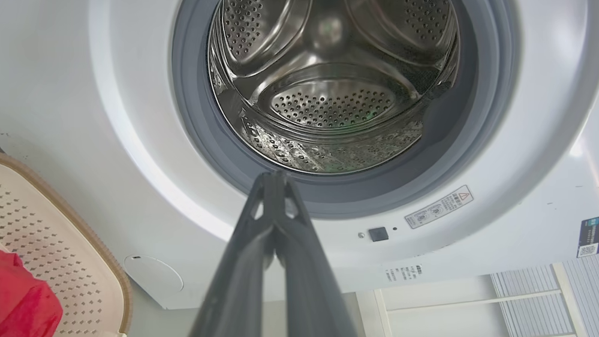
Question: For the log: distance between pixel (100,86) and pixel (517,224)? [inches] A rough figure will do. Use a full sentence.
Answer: Pixel (100,86) and pixel (517,224) are 20 in apart.

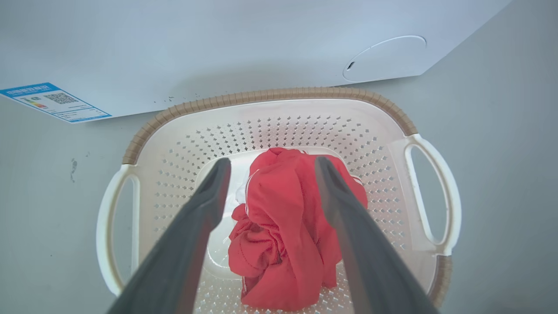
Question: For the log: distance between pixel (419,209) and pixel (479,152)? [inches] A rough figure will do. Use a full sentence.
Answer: Pixel (419,209) and pixel (479,152) are 10 in apart.

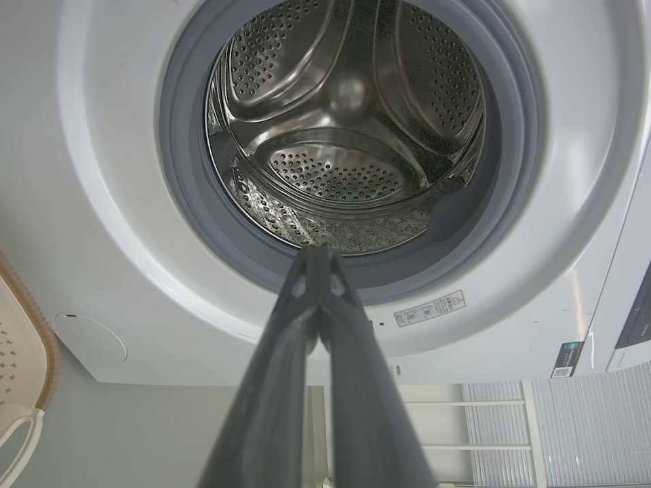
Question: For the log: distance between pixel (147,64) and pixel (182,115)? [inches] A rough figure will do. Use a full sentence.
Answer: Pixel (147,64) and pixel (182,115) are 2 in apart.

